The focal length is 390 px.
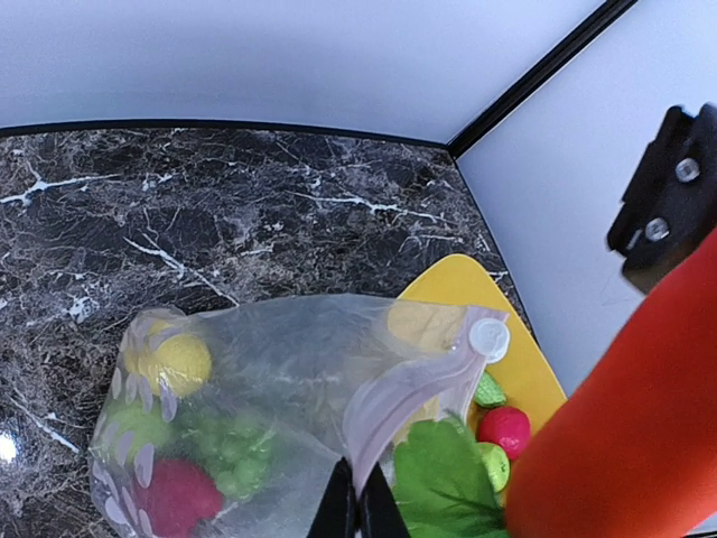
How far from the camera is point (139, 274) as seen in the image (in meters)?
0.371

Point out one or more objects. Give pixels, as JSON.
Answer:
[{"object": "white slider", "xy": [489, 336]}, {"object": "pinkish zipper strip", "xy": [412, 390]}]

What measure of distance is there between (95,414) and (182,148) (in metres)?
0.343

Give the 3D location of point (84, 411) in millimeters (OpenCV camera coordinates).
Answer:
(-249, 133, 286)

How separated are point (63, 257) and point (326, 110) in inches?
18.10

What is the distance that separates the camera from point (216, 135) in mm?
499

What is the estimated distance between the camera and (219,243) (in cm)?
43.6

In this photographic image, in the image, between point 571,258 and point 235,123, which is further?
point 571,258

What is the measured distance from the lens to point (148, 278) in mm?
375

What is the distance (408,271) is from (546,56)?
52.6 centimetres

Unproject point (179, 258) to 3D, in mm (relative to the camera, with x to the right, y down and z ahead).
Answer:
(-189, -14, 402)

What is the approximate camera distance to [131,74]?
0.393 metres

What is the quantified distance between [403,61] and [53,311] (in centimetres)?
58.9

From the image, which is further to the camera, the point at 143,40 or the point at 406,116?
the point at 406,116

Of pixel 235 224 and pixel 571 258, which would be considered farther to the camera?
pixel 571 258

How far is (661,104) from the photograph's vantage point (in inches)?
18.75

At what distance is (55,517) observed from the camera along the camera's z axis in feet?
0.742

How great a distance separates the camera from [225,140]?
503 millimetres
